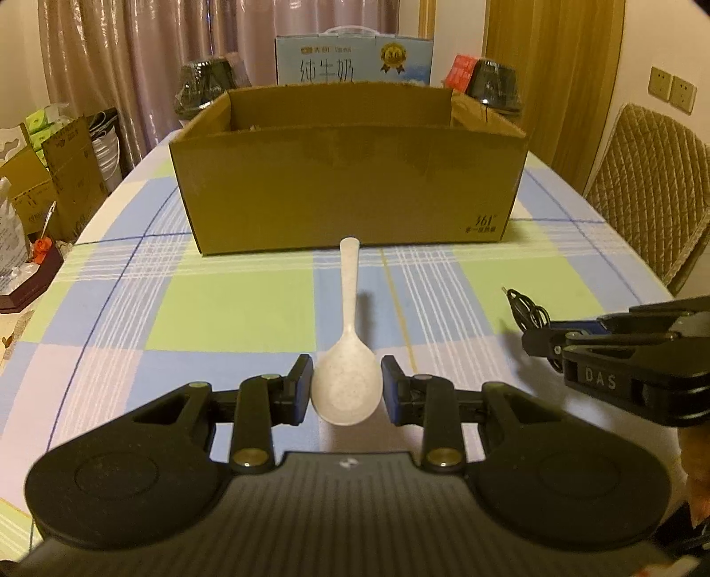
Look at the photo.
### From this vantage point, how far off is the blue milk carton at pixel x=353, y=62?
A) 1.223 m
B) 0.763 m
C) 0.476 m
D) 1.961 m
C)

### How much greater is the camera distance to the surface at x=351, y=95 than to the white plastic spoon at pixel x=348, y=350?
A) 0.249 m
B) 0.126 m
A)

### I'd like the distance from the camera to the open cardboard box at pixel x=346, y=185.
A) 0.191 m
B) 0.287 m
B)

